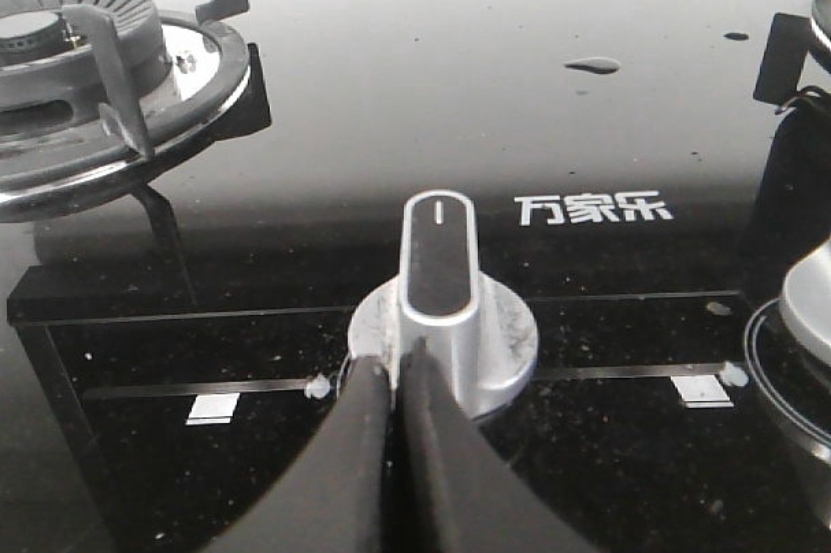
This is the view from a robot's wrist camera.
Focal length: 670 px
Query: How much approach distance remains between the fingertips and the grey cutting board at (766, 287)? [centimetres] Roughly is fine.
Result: I can't answer that: there isn't a grey cutting board in the photo.
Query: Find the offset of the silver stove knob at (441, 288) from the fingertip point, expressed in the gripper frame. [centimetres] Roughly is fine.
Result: Right by 1 centimetre, up by 1 centimetre, forward by 2 centimetres.
